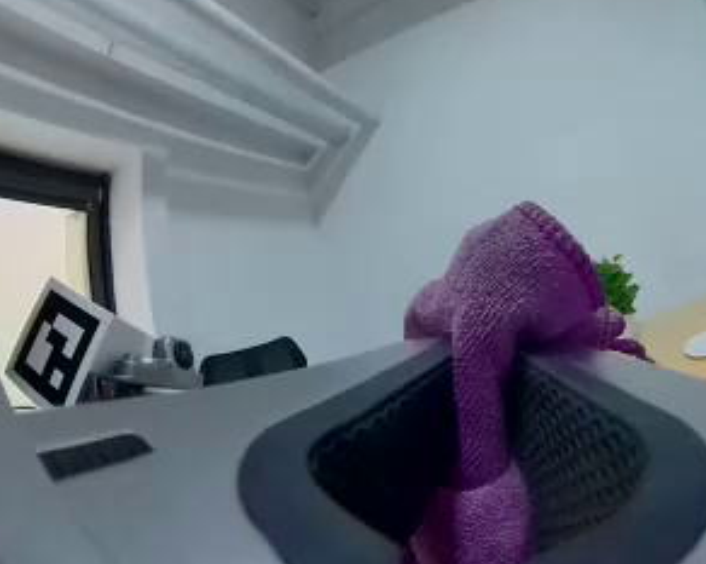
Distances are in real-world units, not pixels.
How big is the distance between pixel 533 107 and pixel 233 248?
154.3 cm

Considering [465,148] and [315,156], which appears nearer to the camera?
[465,148]

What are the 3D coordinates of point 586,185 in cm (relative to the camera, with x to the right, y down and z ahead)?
(100.9, -38.8, 134.1)

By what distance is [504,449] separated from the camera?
104mm

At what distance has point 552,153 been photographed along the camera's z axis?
1.41m

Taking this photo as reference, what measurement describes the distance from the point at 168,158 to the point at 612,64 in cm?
205.5

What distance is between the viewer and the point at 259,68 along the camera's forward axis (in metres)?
1.45

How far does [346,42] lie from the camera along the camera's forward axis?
2.10 metres

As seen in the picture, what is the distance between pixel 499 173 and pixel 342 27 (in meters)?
1.54

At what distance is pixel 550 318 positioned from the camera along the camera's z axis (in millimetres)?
89

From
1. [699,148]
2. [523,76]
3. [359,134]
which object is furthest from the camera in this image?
[359,134]

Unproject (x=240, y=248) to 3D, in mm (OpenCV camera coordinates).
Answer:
(-516, -139, 1774)

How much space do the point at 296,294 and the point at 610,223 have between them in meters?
1.55

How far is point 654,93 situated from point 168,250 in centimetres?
216.0

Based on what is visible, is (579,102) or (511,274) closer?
(511,274)

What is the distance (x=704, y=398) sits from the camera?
54 millimetres

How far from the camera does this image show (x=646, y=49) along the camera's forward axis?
106.8cm

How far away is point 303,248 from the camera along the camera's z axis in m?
2.09

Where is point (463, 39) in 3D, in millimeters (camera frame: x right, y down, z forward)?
(513, -1271, 1594)

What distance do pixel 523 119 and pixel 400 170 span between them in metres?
0.70

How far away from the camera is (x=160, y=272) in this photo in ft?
4.73

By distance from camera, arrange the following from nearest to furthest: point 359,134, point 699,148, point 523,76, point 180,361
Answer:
1. point 180,361
2. point 699,148
3. point 523,76
4. point 359,134

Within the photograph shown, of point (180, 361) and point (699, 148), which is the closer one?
point (180, 361)
